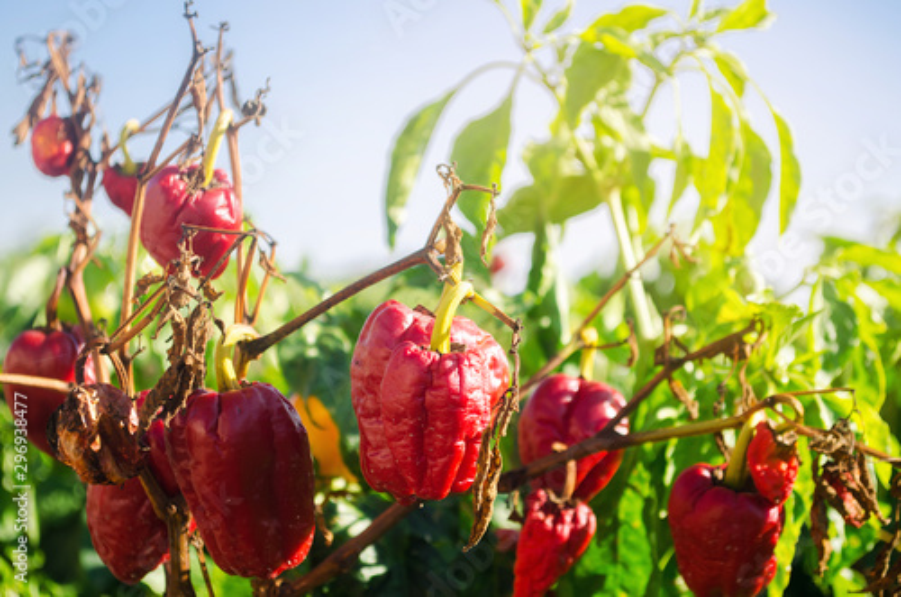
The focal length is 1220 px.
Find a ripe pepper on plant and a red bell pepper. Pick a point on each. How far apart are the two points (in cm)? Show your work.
Ripe pepper on plant: pixel (245, 471), depth ≈ 55.8 cm
Red bell pepper: pixel (424, 401), depth ≈ 54.1 cm
Offset in the image plane ≈ 8.8 cm
Depth offset = 55.8 - 54.1 = 1.7 cm
Total distance = √(offset in the image plane² + depth offset²) = √(8.8² + 1.7²) = 9.0 cm
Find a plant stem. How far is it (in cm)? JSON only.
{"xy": [145, 183], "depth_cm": 60.6}
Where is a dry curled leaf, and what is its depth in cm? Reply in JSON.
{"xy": [98, 435], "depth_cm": 54.4}
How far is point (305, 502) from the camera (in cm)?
57.8
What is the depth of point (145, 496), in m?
0.607
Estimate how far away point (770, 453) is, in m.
0.640
